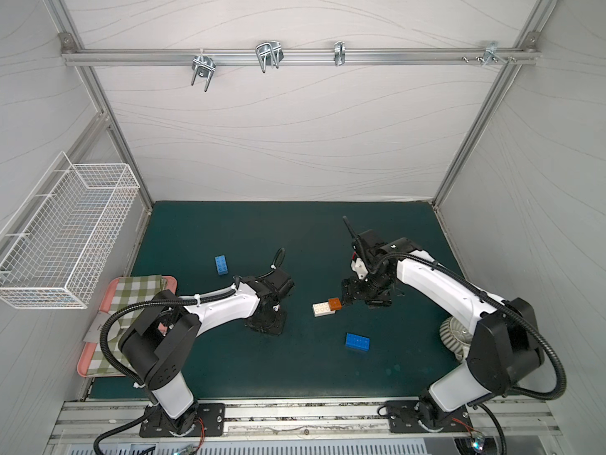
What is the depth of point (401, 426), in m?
0.742
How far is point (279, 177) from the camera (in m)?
1.191
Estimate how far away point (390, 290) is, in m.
0.701
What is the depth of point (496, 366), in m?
0.448
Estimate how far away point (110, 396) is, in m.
0.802
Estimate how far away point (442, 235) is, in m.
1.152
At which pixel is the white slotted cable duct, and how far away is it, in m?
(403, 448), 0.718 m
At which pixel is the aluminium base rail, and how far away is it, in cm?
(308, 417), 76.3 cm
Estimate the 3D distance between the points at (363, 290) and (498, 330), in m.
0.331
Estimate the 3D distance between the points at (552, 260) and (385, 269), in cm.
47.4
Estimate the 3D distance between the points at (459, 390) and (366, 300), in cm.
25.2
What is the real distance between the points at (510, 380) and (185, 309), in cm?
50.6
